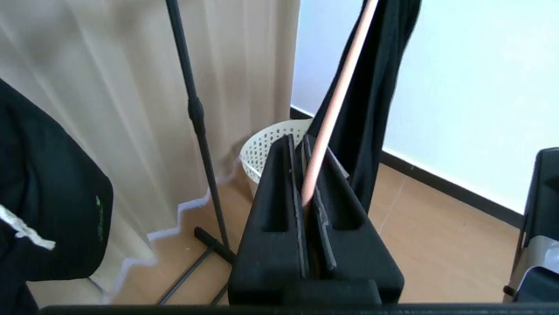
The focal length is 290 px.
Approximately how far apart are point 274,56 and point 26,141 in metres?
1.099

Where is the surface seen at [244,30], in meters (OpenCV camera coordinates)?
(-0.120, -0.459, 1.023)

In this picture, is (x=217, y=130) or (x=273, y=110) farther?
(x=273, y=110)

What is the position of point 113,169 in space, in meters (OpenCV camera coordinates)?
(-0.485, 0.038, 0.833)

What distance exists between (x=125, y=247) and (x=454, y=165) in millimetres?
1555

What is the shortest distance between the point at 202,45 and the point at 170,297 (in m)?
0.939

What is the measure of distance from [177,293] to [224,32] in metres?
0.991

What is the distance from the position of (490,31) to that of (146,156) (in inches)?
50.14

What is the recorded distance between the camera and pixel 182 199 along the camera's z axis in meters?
1.230

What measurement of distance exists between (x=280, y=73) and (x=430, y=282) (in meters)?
1.178

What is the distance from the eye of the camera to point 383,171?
5.360 feet

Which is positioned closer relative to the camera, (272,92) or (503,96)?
(503,96)

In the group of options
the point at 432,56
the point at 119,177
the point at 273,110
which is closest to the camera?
the point at 119,177

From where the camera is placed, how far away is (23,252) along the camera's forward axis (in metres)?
0.367

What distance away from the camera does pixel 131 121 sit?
31.13 inches

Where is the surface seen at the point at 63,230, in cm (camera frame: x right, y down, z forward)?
(-32.6, 11.3, 42.5)

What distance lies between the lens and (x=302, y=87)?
1.619 meters

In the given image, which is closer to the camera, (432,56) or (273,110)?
(432,56)

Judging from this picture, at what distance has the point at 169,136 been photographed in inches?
37.99

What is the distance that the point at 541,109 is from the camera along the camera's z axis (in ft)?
3.520

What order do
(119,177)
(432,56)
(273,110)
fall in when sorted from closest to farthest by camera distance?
(119,177) < (432,56) < (273,110)

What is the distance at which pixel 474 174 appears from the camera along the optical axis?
55.38 inches

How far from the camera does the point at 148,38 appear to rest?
2.327 feet
